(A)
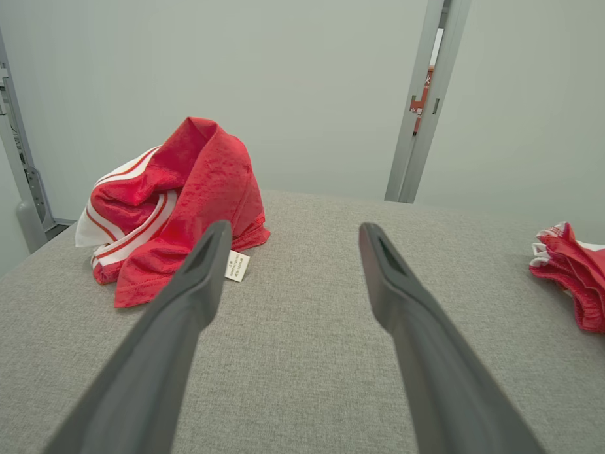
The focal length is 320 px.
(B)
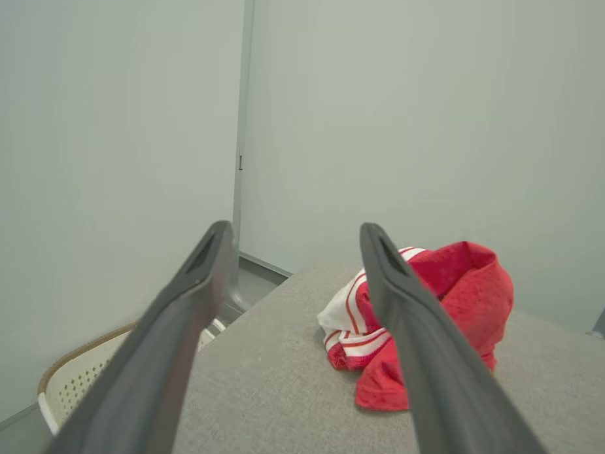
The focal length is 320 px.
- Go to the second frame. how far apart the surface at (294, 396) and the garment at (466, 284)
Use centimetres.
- around 18.5 centimeters
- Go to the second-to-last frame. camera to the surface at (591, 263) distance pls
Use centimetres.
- around 29.6 centimeters
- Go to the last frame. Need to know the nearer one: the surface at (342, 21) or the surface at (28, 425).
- the surface at (28, 425)
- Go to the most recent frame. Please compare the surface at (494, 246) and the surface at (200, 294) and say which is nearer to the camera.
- the surface at (200, 294)
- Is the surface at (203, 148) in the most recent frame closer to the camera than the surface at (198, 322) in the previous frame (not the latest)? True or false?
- false
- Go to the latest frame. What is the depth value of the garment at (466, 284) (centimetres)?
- around 29.2 centimeters
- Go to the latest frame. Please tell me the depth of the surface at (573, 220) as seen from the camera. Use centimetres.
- around 65.5 centimeters
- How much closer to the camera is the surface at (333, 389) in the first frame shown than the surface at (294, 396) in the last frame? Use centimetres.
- 7.0 centimeters
